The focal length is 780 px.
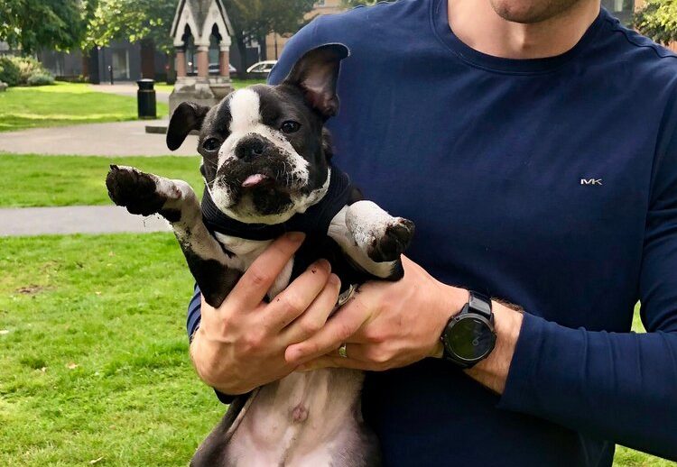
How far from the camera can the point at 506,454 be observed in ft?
6.01

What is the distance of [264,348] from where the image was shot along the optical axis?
1765 millimetres

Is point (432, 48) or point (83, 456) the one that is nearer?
point (432, 48)

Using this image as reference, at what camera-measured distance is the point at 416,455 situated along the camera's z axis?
187 cm

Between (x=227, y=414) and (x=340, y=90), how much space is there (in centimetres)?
99

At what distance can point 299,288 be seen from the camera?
68.5 inches

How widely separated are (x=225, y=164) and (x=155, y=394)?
3.28 metres

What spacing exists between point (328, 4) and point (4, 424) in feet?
190

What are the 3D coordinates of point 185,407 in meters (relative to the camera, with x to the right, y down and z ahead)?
(-0.91, 1.04, 4.64)

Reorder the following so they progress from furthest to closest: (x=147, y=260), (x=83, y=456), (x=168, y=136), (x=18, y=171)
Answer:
(x=18, y=171) → (x=147, y=260) → (x=83, y=456) → (x=168, y=136)

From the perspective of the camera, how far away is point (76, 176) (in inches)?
432

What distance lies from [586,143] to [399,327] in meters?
0.63

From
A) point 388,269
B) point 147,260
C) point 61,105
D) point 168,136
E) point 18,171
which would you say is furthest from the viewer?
point 61,105

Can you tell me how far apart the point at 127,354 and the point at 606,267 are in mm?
3965

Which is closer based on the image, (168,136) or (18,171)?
(168,136)

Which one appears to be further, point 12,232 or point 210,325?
point 12,232

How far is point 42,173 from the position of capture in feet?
36.3

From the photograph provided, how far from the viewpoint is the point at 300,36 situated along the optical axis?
2.24 m

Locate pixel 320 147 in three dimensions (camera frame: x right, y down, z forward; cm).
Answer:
(-5, -22, 199)

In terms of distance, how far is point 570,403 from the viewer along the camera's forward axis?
1.70 metres

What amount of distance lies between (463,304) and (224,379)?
0.62 m

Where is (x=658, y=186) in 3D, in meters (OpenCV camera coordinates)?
(0.75, -0.11, 1.82)

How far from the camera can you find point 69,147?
1466 centimetres
